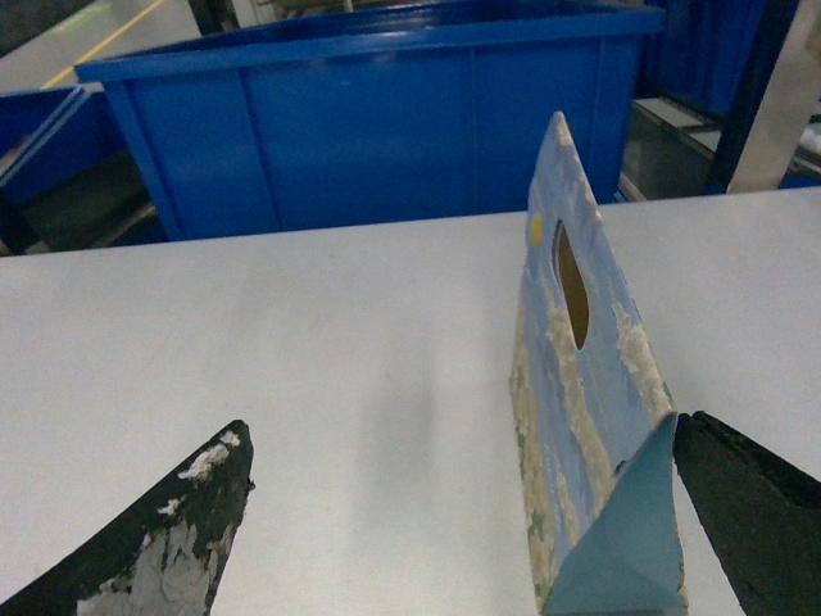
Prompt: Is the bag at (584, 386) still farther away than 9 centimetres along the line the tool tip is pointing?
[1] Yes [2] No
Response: 2

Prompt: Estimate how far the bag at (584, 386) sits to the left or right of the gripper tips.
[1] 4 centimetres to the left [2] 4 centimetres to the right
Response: 2

